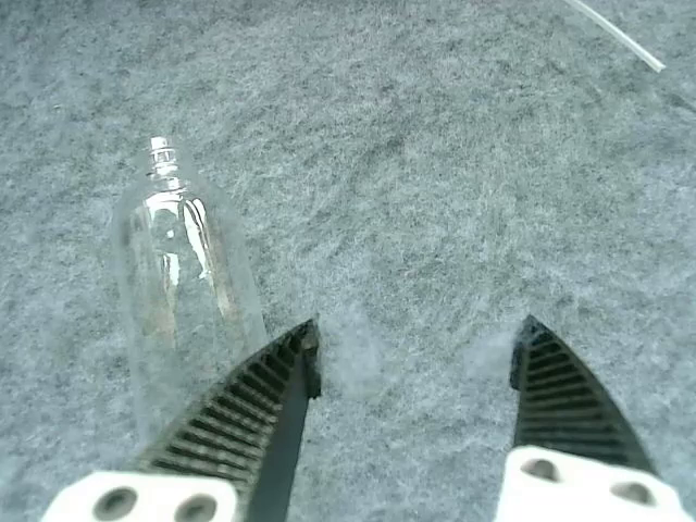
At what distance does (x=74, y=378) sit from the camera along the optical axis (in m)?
0.174

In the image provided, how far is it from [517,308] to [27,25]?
0.247 m

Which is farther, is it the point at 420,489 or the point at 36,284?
the point at 36,284

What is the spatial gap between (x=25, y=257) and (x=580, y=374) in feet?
0.636

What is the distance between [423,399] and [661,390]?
8.0 cm

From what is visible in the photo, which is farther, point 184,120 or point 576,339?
point 184,120

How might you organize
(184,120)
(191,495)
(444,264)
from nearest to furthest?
(191,495) → (444,264) → (184,120)

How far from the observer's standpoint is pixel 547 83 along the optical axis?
20.4 centimetres

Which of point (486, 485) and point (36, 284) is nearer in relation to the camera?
point (486, 485)

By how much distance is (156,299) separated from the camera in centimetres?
18.1

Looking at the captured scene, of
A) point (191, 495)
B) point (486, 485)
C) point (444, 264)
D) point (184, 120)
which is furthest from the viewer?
point (184, 120)

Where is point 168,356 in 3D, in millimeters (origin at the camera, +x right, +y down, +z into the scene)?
(-64, 34, 175)

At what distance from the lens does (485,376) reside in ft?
0.554

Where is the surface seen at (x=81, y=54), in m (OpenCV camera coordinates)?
(-0.118, -0.091, 0.218)

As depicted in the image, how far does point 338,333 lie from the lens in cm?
17.5

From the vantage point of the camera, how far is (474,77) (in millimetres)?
206

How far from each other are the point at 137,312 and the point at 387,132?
0.119 meters

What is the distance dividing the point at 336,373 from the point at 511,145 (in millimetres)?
113

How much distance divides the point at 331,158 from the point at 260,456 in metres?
0.134

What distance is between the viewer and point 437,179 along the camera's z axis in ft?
0.631

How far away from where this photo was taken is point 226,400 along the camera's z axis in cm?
10.1

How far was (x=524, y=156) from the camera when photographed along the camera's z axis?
0.194 meters

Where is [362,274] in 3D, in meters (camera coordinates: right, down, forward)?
(0.005, 0.005, 0.182)
